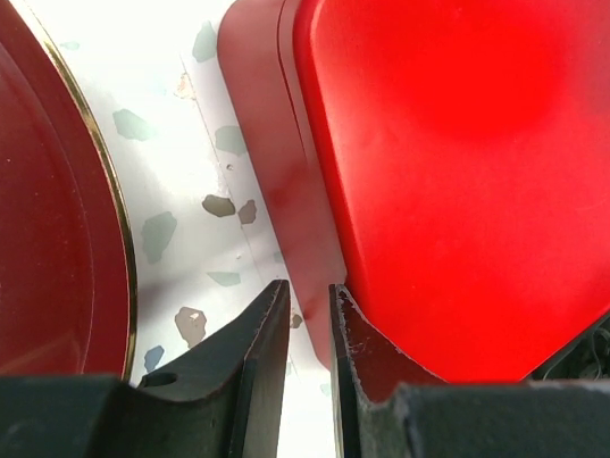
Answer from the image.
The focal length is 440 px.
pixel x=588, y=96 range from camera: 0.162 m
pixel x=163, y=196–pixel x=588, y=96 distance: 0.167 m
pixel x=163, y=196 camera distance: 0.167 m
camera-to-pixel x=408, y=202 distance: 0.136 m
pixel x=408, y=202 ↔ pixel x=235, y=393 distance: 0.088 m
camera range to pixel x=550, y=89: 0.152 m
